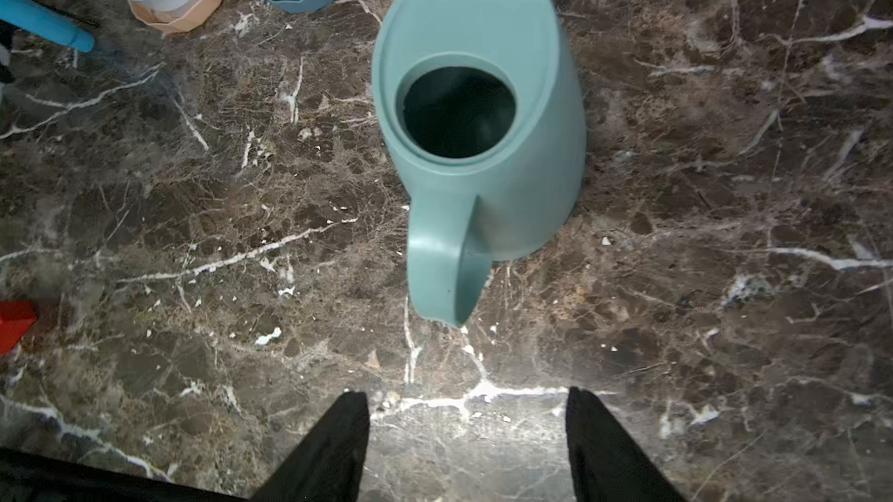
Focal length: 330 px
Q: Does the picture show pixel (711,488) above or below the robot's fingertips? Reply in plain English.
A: Pixel (711,488) appears below the robot's fingertips in the picture.
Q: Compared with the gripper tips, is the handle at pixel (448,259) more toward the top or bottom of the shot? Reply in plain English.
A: The handle at pixel (448,259) is nearer the top of the shot than the gripper tips.
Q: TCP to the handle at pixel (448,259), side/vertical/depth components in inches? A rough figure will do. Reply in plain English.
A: That's 0 inches to the left, 0 inches up and 2 inches forward.
